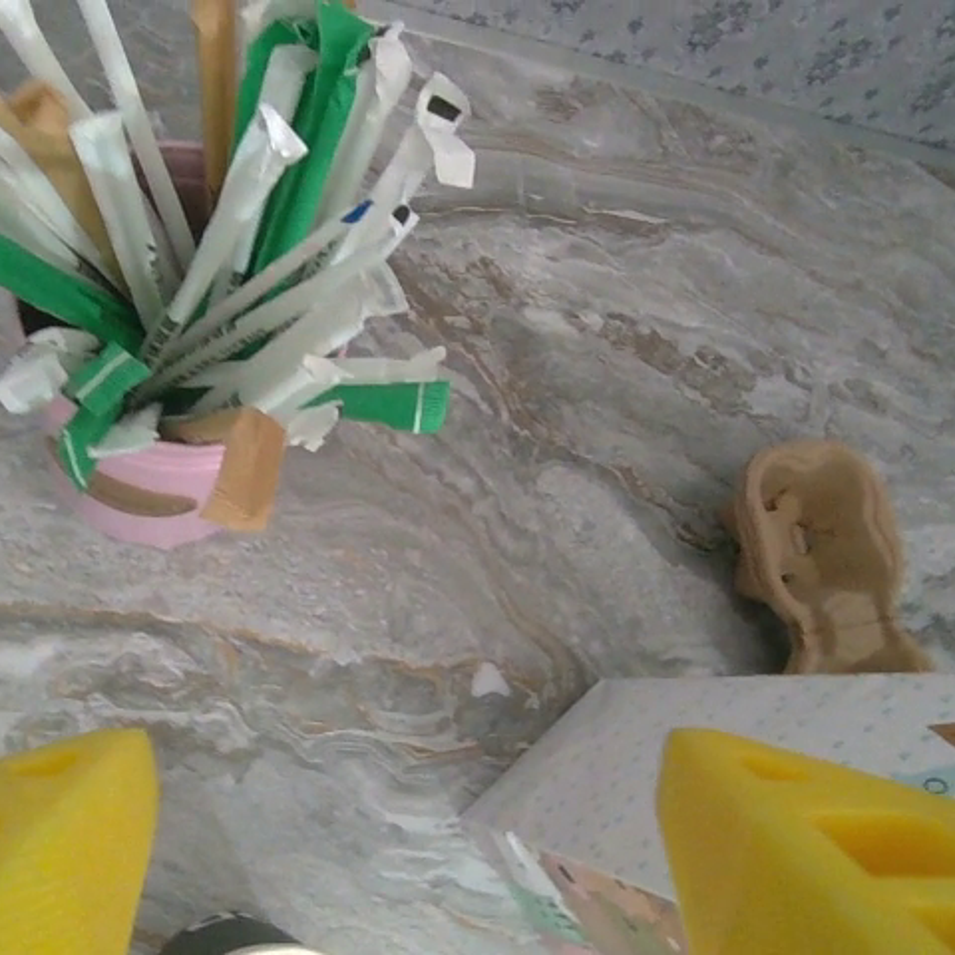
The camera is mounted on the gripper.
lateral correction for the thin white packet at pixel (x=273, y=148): Left
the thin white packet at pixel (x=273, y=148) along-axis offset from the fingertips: 14 cm
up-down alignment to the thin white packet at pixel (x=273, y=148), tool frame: Up 6 cm
